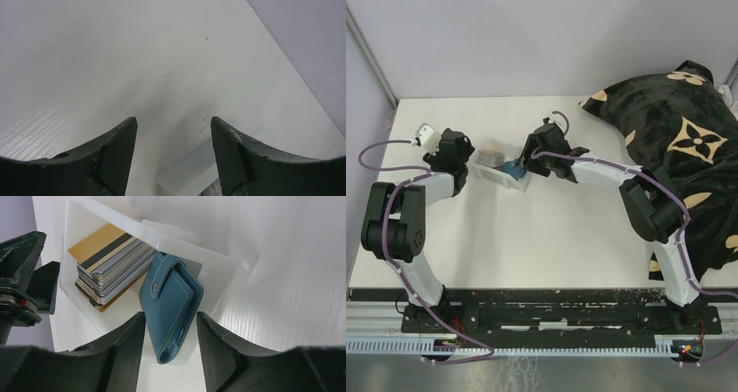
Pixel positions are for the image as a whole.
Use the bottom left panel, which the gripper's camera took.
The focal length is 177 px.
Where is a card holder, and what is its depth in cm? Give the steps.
Pixel: (171, 302)
Edge pixels: (151, 341), (184, 263)
Size in the image = √((184 − 151)² + (341 − 263)²) = 85 px
Physical size ≈ 7.8 cm
Distance = focal length × physical size ÷ size in the image = 177 × 7.8 ÷ 85 = 16.2 cm
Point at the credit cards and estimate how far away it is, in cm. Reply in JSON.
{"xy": [110, 261], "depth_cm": 18.3}
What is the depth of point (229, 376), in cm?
6.4
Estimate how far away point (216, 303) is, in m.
0.184
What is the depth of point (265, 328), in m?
0.159
